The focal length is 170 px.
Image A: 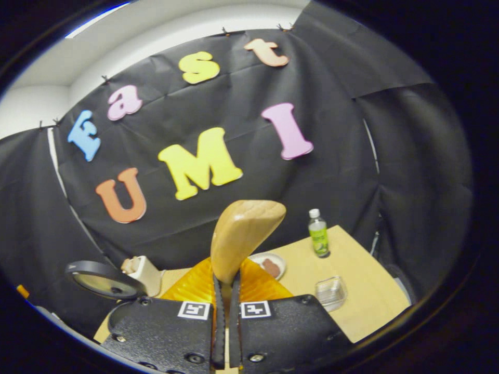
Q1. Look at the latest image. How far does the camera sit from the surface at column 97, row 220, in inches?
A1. about 26.0 inches

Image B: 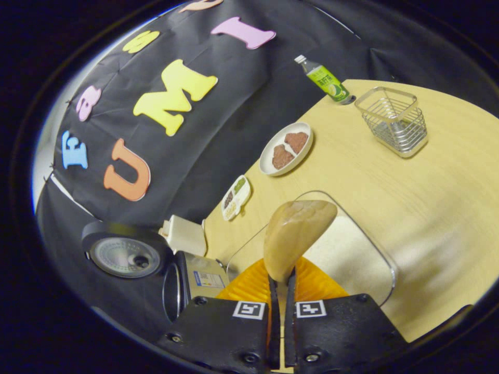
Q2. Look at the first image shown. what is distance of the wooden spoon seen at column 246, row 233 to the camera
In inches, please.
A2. about 3.5 inches

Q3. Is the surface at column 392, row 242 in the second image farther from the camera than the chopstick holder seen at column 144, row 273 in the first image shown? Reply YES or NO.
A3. NO

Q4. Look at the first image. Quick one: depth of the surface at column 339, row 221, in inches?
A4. about 32.9 inches

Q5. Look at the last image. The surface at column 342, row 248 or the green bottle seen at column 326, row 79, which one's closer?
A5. the surface at column 342, row 248

